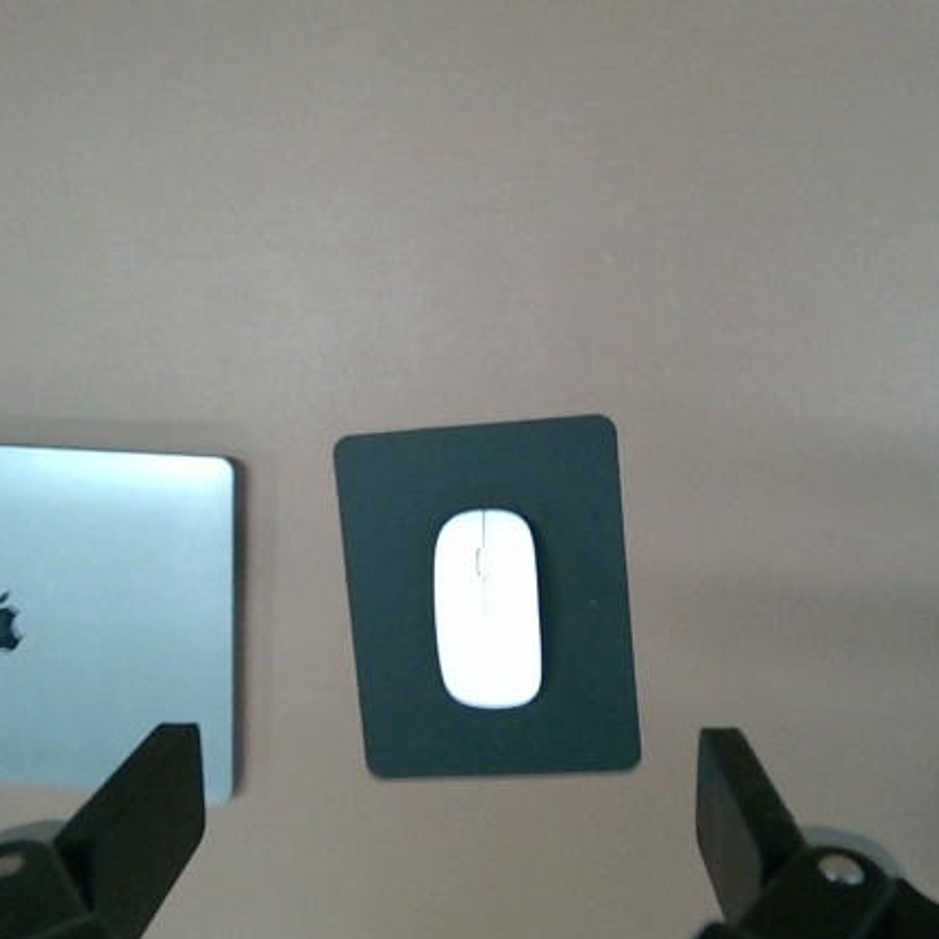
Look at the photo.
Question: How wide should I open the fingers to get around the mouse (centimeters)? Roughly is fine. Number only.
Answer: 6

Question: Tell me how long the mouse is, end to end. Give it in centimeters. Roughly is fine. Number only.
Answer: 11

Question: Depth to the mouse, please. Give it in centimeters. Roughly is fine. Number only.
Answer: 47

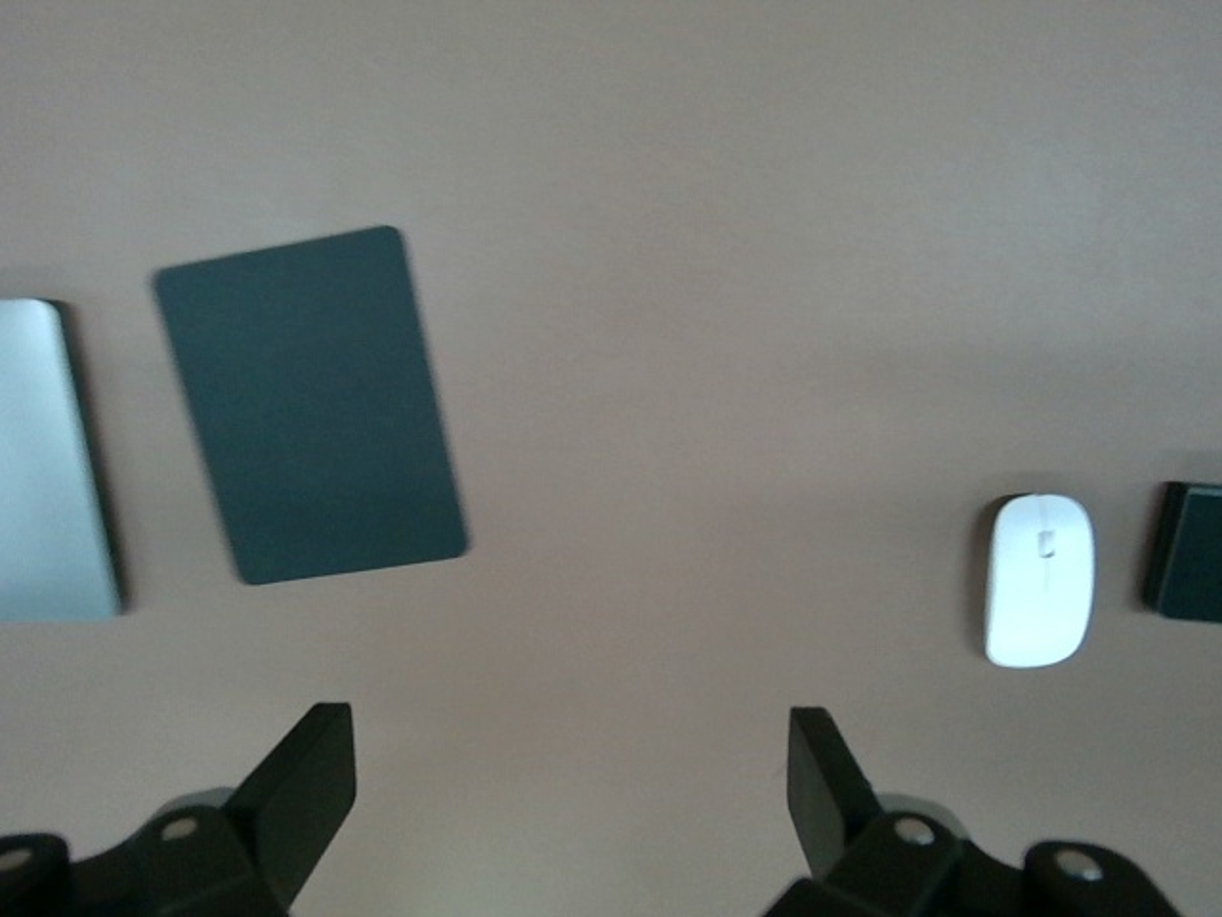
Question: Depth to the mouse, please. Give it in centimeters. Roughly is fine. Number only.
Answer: 44

